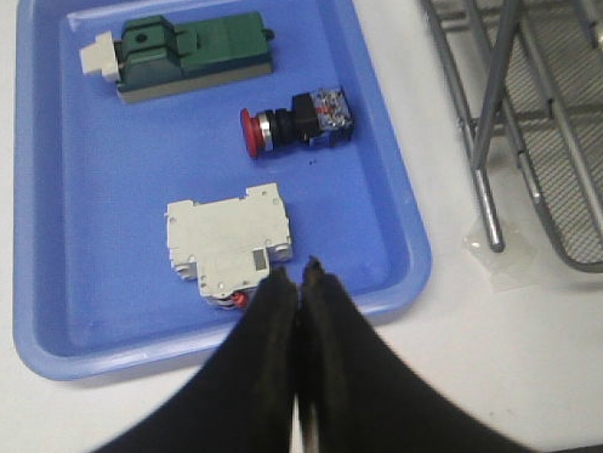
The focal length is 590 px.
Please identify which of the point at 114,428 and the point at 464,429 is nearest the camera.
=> The point at 464,429
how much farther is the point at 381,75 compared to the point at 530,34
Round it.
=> About 0.16 metres
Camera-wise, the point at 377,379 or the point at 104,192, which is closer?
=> The point at 377,379
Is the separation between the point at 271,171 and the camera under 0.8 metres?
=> Yes
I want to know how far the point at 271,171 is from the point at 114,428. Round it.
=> About 0.19 metres
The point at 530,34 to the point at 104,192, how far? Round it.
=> About 0.30 metres
